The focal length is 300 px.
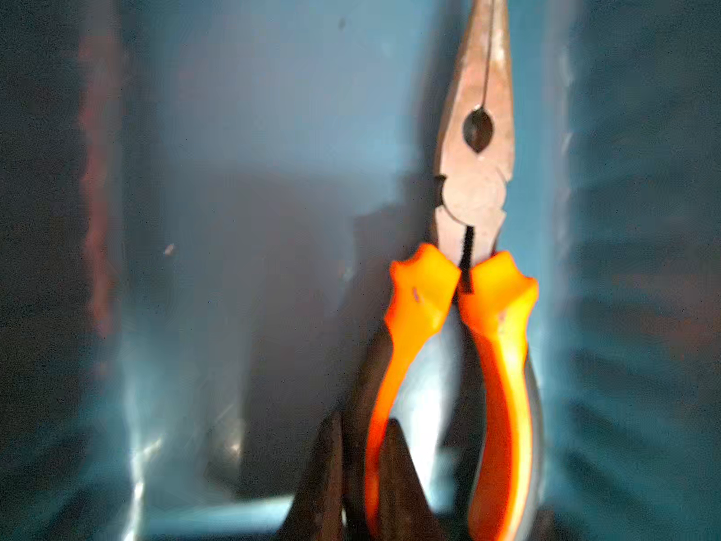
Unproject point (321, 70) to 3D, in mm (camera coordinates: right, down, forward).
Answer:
(-12, -56, 89)

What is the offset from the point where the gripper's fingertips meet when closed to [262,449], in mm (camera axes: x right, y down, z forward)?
(-30, 6, 2)

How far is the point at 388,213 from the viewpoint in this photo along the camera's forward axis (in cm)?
9.5

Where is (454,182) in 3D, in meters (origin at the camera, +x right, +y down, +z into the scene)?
(0.026, -0.023, 0.084)

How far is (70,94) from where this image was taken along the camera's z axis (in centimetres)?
8.1

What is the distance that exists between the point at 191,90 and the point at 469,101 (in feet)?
0.259

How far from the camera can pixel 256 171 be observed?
0.293 ft

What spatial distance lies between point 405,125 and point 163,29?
7.4 centimetres

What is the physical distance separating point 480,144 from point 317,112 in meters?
0.048

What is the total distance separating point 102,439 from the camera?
9.0cm

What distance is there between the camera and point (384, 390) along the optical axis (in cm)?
8.1

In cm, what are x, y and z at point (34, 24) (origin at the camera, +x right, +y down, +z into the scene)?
(-8.6, -6.1, 7.6)

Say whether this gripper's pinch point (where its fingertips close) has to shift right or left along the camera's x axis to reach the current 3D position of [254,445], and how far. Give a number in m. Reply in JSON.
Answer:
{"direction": "left", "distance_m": 0.033}

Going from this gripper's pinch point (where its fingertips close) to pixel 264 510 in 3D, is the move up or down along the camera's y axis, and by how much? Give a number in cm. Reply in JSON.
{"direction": "down", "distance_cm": 2.5}

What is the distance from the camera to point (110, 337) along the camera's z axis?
0.089 m

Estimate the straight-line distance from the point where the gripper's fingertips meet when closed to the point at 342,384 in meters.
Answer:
0.015

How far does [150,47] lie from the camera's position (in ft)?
0.272

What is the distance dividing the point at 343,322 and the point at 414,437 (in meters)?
0.045

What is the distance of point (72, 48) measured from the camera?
80 millimetres

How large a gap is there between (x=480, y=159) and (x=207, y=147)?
0.078 m

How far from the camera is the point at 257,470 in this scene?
9.9 centimetres

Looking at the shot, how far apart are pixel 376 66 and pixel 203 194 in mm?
63
